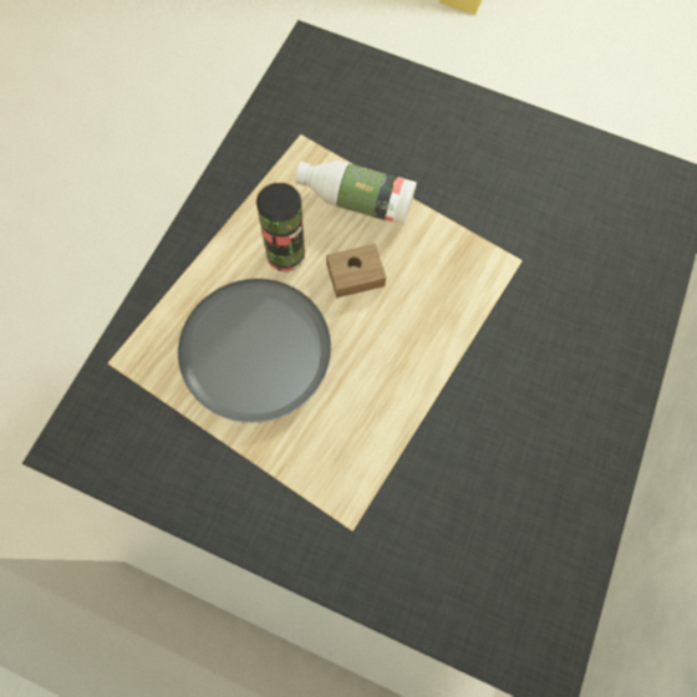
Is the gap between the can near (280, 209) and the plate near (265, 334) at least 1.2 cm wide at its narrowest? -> yes
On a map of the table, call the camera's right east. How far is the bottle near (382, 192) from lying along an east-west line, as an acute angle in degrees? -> 17°
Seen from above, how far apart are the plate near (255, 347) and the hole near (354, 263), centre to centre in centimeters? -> 16.9 cm
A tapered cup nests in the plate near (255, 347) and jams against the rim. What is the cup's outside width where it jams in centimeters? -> 18.9 cm
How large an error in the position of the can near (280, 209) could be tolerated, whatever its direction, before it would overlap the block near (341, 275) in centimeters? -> 2.9 cm
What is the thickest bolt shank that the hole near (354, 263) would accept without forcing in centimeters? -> 1.9 cm
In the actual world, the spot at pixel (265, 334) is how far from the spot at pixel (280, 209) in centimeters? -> 16.7 cm
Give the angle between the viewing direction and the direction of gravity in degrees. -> 20°
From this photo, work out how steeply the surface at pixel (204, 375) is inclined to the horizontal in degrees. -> 0°
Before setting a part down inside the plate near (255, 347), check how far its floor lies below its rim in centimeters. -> 1.4 cm
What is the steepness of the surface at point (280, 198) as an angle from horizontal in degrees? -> 0°
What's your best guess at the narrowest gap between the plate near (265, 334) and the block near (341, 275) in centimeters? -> 3.1 cm
